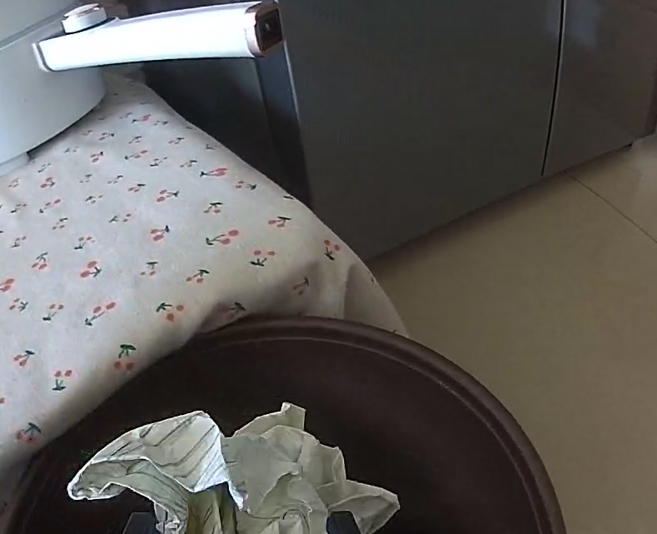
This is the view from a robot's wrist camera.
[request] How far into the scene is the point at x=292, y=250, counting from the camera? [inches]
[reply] 10.5 in
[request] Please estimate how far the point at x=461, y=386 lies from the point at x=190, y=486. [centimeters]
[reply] 16.1 cm
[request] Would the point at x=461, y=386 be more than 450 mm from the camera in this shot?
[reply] Nope
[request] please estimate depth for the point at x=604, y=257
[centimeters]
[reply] 69.4 cm
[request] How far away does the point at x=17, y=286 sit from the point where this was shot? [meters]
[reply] 0.269 m
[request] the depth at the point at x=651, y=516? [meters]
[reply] 0.428 m
